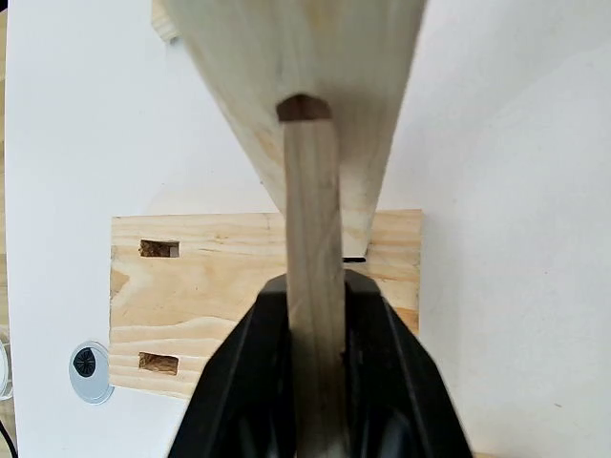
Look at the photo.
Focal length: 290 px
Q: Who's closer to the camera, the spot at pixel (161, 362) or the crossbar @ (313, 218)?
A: crossbar @ (313, 218)
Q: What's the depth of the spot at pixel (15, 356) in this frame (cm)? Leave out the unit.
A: 29.4
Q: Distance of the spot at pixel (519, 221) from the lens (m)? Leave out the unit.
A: 0.174
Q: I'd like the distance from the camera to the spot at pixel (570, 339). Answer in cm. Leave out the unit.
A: 16.5
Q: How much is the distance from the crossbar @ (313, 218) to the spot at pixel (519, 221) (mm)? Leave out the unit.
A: 168
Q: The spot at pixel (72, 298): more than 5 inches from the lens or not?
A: yep
